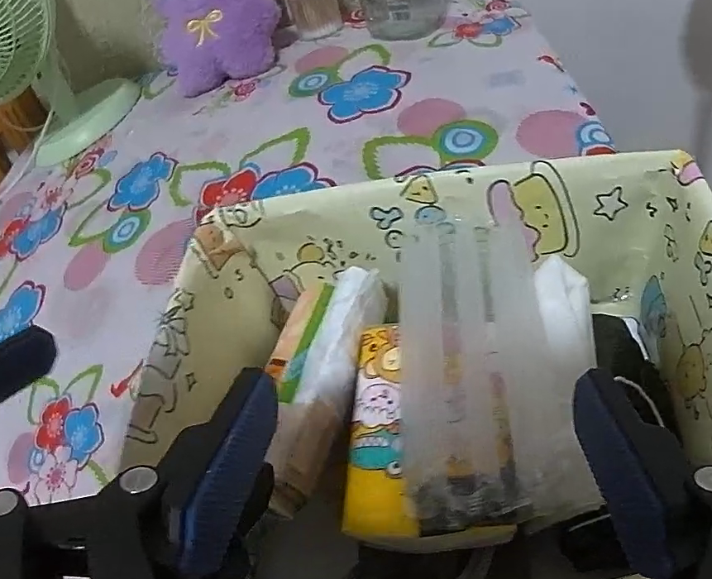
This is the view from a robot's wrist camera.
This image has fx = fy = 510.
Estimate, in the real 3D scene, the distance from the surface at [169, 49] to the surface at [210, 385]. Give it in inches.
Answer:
The vector from the surface at [169, 49] to the surface at [210, 385] has a length of 18.4 inches.
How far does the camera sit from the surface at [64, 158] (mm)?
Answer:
The distance between the lens and the surface at [64, 158] is 543 millimetres.
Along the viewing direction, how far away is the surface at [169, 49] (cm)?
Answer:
The surface at [169, 49] is at a depth of 50.5 centimetres.
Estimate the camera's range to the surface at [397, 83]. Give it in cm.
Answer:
The surface at [397, 83] has a depth from the camera of 42.5 centimetres.
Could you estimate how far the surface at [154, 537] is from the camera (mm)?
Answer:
The camera sees the surface at [154, 537] at a depth of 72 millimetres.
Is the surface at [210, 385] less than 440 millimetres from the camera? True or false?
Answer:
True.
